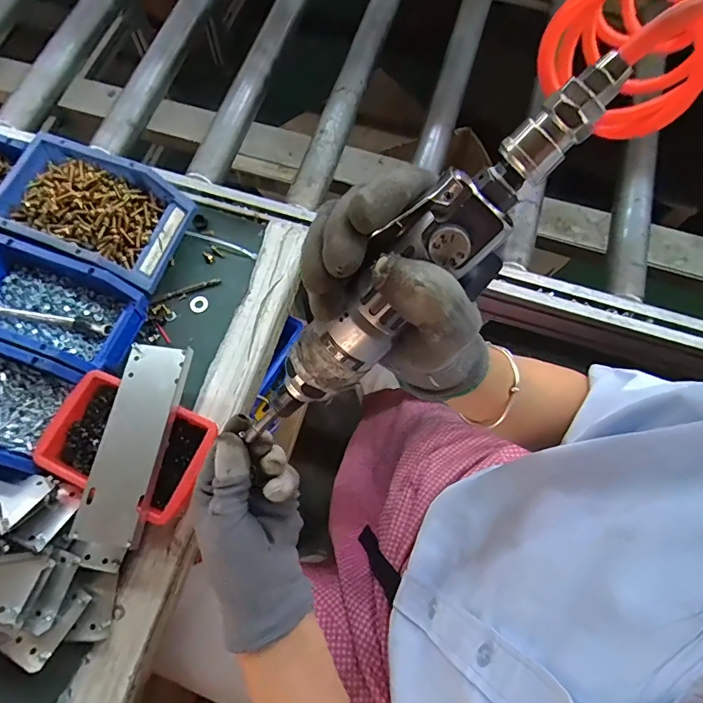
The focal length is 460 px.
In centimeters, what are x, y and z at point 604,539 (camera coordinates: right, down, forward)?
(12.9, 9.6, 23.3)

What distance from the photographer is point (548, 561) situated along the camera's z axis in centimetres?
26.1

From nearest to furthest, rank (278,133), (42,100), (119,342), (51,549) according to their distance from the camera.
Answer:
(51,549) < (119,342) < (42,100) < (278,133)

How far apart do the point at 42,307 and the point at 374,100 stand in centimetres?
154.2

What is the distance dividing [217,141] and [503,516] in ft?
2.086

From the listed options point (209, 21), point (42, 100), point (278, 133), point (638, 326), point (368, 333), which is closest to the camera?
point (368, 333)

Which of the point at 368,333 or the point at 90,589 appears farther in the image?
the point at 90,589

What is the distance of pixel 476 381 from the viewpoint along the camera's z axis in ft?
0.912

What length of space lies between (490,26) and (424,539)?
962 millimetres

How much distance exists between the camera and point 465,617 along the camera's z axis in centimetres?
29.2

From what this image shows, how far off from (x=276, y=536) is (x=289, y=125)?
1465 millimetres

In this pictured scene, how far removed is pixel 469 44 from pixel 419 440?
653 mm

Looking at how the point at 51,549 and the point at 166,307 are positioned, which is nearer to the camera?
the point at 51,549

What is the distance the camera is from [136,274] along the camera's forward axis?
0.492 metres

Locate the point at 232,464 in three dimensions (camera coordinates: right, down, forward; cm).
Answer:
(-8.1, 7.7, 31.3)

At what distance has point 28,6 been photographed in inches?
41.67

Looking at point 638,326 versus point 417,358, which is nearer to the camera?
point 417,358

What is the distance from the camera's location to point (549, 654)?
0.725 ft

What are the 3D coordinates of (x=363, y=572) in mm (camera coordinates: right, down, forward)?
(16, 286, 594)

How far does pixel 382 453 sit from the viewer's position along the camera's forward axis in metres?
0.817

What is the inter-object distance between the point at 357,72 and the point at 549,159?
64.6cm

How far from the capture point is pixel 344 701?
320mm

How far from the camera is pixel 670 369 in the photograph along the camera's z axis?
61.0 cm
